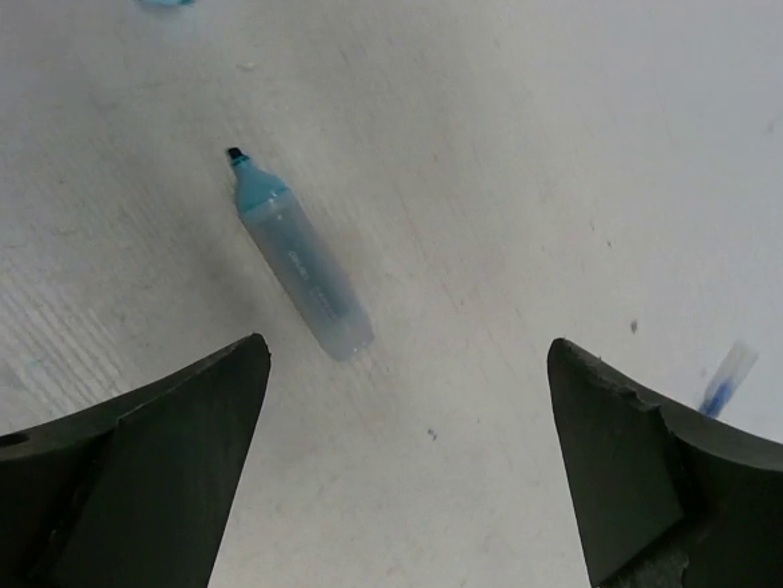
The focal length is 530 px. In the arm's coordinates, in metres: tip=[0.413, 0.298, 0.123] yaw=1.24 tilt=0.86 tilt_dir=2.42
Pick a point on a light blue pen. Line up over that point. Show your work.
Light blue pen: at (301, 263)
Where the gripper would land: (332, 308)
Offset right in the picture ≈ -0.013 m
Offset up in the picture ≈ 0.021 m
Picture right, in the arm's axes = (cos(yaw), sin(yaw)) = (cos(1.24), sin(1.24)) = (0.325, 0.946)
Picture up, in the arm's axes = (-sin(yaw), cos(yaw)) = (-0.946, 0.325)
Move = offset right × picture right + offset up × picture up = -0.013 × (0.325, 0.946) + 0.021 × (-0.946, 0.325) = (-0.024, -0.005) m
Goal = tip + move = (0.413, 0.298) + (-0.024, -0.005) = (0.389, 0.293) m
Distance to move = √((-0.024)² + (-0.005)²) = 0.025 m
Lined up to begin with (within 0.02 m)? 0.025 ≥ 0.02, so no
